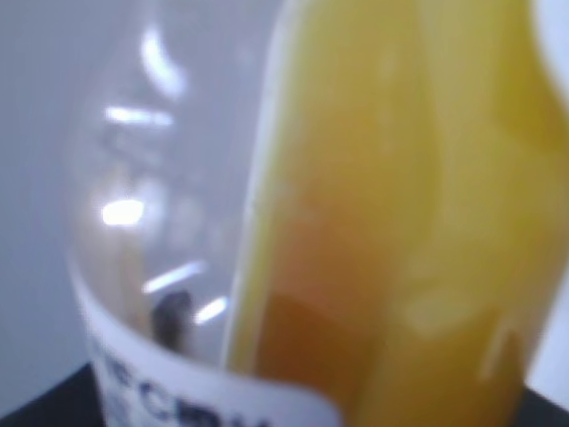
What is the distance between the camera and the point at (44, 422)? Roughly is fine.
7 centimetres
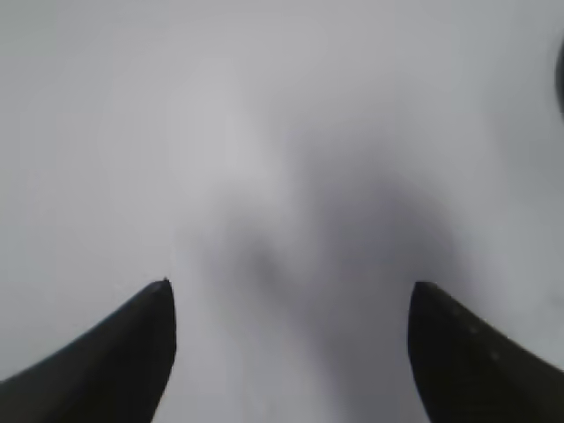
What is the distance between the camera and the point at (323, 241)? Roughly is fine.
24 centimetres
